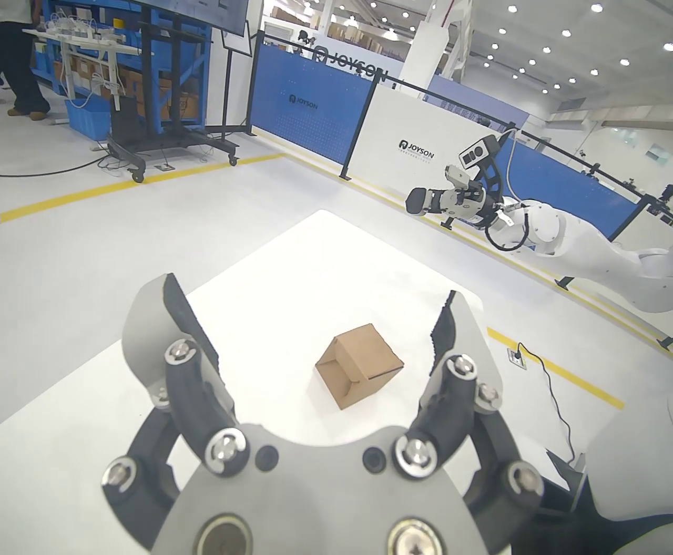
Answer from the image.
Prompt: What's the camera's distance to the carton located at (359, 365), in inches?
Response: 13.2 in

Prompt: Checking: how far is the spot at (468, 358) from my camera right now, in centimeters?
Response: 8.2 cm

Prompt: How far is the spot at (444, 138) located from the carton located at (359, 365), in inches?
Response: 118.6 in

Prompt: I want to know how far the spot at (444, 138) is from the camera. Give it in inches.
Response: 100.8 in

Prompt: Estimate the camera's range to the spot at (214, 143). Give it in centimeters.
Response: 238.9 cm

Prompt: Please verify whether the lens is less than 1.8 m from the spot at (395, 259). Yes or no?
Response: Yes

